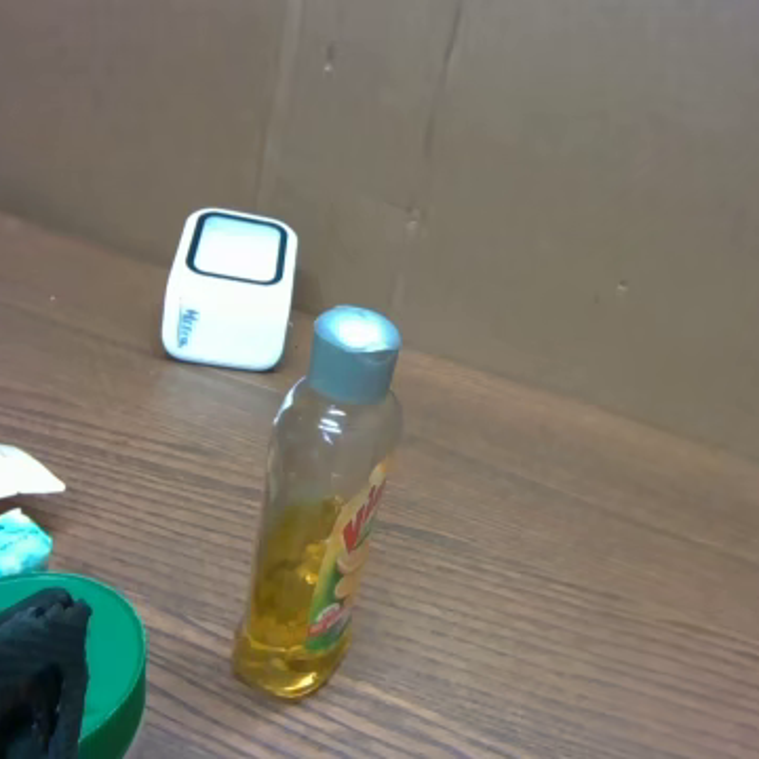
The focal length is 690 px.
(1) Would 'it's to the right of the green-lidded jar' be a correct hint for locating the yellow oil bottle @ (323, 517) in this photo?
Solution: Yes
(2) Scanning the photo from the right edge inward, does the yellow oil bottle @ (323, 517) show up earlier than the green-lidded jar?
Solution: Yes
